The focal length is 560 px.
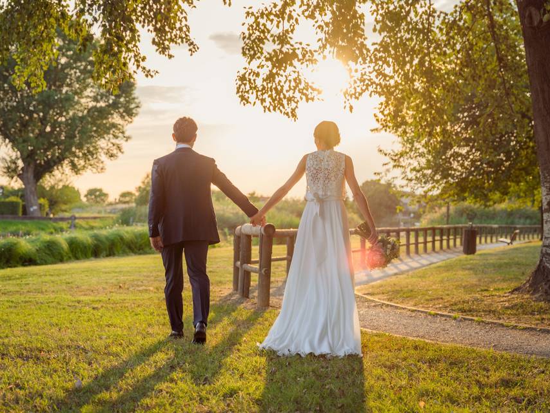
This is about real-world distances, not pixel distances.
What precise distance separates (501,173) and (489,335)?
12.8m

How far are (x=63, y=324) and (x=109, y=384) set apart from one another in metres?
2.61

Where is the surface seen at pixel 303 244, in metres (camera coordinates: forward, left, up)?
(5.68, -0.29, -0.39)

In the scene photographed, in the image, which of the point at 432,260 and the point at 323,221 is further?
the point at 432,260

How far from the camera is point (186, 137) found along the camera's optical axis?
5.68 m

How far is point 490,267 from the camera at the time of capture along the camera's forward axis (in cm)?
1478

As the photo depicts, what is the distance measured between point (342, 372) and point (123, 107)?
38.7 metres

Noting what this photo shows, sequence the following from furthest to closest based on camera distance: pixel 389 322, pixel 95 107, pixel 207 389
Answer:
pixel 95 107, pixel 389 322, pixel 207 389

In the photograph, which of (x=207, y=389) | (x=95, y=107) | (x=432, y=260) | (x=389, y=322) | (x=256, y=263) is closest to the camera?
(x=207, y=389)

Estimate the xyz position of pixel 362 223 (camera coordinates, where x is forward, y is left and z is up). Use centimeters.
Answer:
(614, -97, -19)

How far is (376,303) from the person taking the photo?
8.96 metres

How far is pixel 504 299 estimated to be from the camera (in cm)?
880

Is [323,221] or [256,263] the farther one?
[256,263]

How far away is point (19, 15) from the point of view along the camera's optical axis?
9.11 meters

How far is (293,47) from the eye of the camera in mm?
9880

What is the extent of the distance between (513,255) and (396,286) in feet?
33.1

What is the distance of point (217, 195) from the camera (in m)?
40.4

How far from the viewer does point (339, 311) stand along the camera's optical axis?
537 cm

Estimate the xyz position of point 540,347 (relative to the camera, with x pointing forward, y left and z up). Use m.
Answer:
(6.00, -2.84, -1.51)

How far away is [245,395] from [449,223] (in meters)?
41.6

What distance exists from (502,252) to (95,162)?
31.3 metres

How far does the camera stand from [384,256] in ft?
20.7

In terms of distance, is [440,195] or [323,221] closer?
[323,221]
